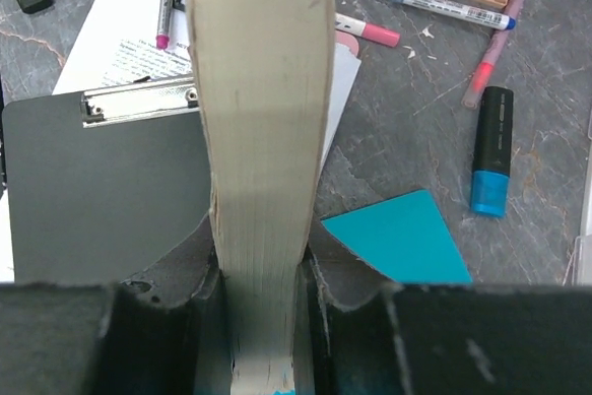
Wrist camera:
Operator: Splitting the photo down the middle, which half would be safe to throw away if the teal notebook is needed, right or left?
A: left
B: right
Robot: A: left
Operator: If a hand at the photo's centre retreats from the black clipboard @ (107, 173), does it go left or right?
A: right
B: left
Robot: A: right
